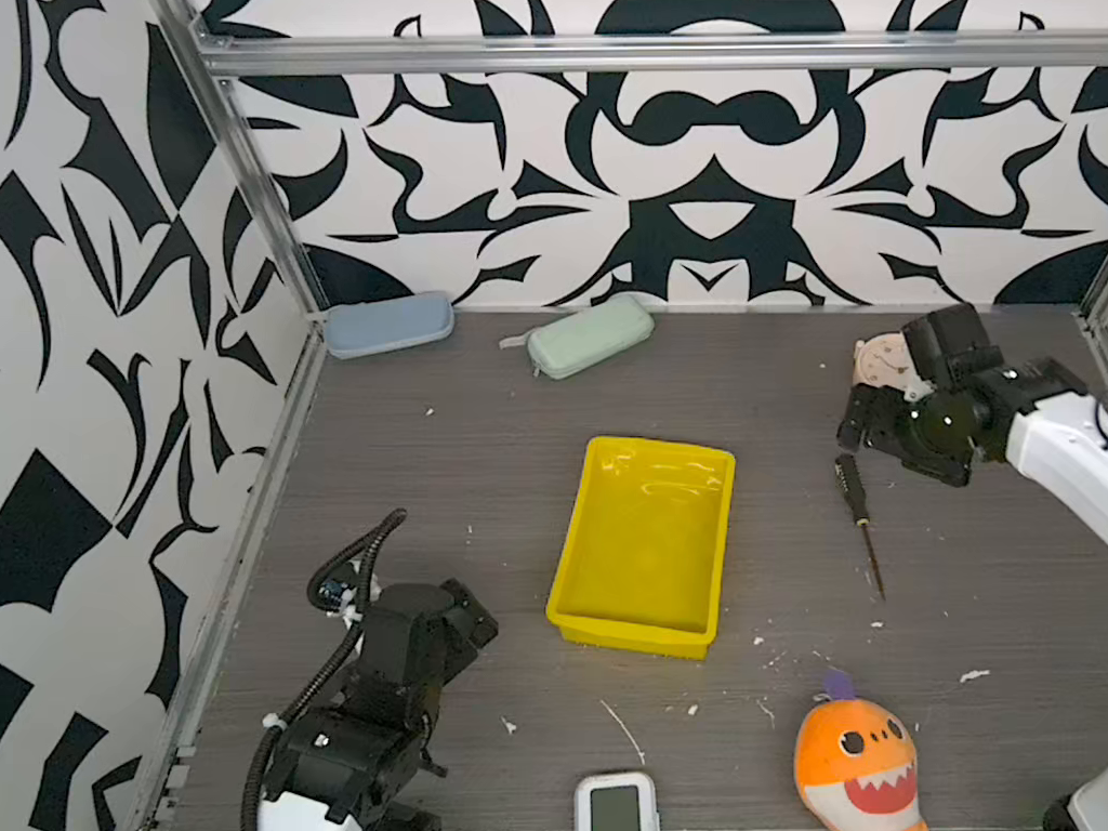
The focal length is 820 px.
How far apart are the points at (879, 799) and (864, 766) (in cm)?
2.9
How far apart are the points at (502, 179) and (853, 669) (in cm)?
75.9
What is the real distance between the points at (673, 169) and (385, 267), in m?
0.457
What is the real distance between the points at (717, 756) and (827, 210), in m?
0.725
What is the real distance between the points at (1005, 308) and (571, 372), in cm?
67.5
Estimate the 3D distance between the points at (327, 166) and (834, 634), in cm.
88.0
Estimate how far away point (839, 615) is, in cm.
92.8
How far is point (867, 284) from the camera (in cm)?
125.4
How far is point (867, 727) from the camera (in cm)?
76.3
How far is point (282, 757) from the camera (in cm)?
55.3
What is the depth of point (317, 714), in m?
0.579
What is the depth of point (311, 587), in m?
0.667
